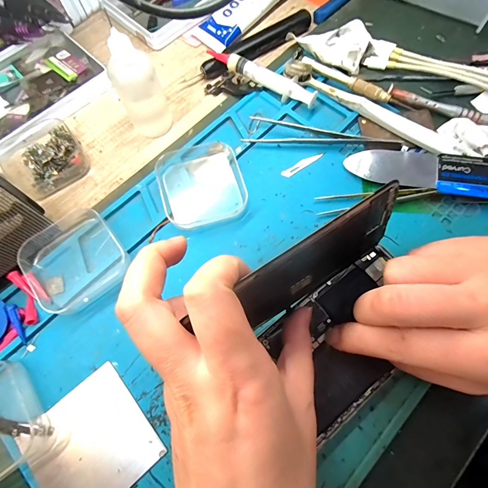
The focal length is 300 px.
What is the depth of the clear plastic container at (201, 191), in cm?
23.4
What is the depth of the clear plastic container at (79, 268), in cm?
21.2
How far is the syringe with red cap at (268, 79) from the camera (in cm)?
26.8
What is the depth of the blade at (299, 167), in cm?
24.6
